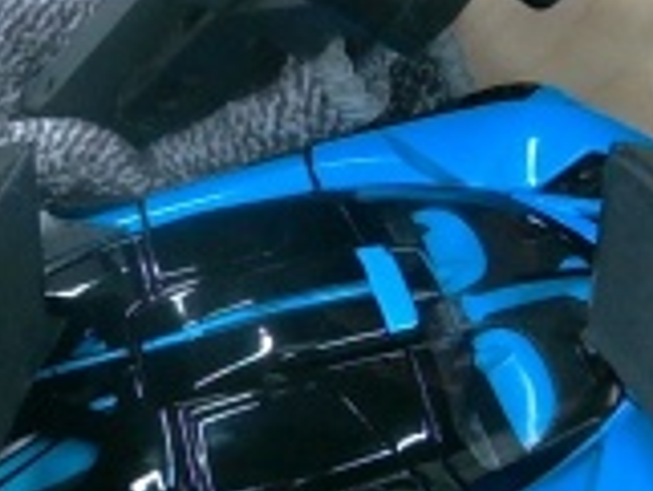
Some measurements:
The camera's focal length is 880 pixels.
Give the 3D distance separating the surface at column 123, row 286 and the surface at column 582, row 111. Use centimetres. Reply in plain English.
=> The 3D distance between the surface at column 123, row 286 and the surface at column 582, row 111 comes to 6.4 centimetres.
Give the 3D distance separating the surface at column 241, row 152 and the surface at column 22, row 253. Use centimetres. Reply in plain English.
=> The 3D distance between the surface at column 241, row 152 and the surface at column 22, row 253 comes to 5.3 centimetres.
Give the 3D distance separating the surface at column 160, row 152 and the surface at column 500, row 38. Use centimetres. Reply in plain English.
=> The 3D distance between the surface at column 160, row 152 and the surface at column 500, row 38 comes to 8.0 centimetres.
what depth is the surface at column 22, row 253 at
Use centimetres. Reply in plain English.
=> Judging by eye, the surface at column 22, row 253 is 8.3 centimetres from the camera.
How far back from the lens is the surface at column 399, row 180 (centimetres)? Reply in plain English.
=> From the lens, the surface at column 399, row 180 is about 10.9 centimetres away.
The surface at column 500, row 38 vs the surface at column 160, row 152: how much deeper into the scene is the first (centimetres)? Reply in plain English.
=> Measured from the camera, the surface at column 500, row 38 sits behind the surface at column 160, row 152 by 4.6 centimetres.
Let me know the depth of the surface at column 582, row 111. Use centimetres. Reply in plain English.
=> In this image, the depth of the surface at column 582, row 111 is roughly 11.8 centimetres.
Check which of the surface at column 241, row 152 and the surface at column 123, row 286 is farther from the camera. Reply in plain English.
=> Ranking the surface at column 241, row 152 and the surface at column 123, row 286 by depth, the farther comes out as the surface at column 241, row 152.
